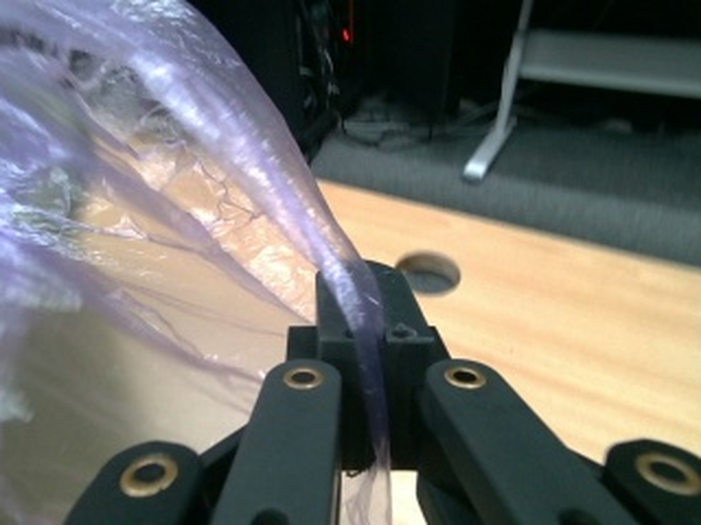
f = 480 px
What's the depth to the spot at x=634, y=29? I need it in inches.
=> Approximately 65.0 inches.
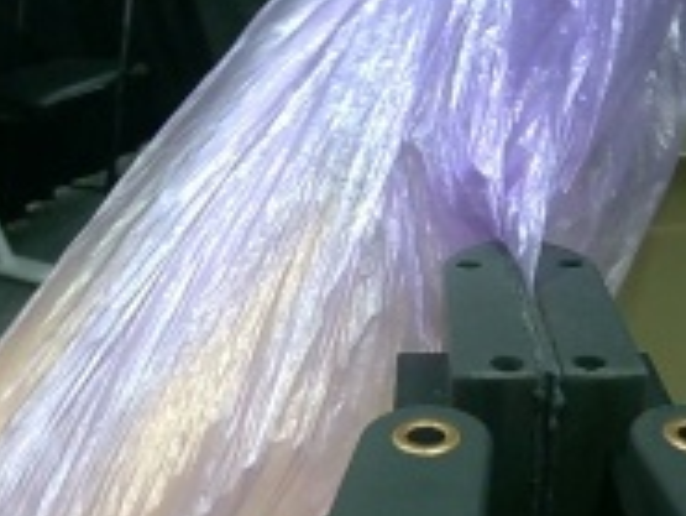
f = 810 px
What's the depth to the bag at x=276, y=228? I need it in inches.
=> Approximately 6.0 inches.
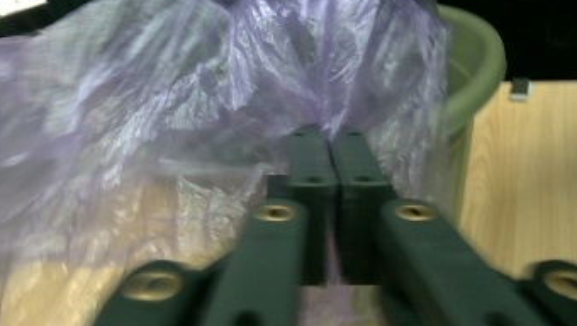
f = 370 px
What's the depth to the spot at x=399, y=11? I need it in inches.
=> Approximately 5.5 inches.
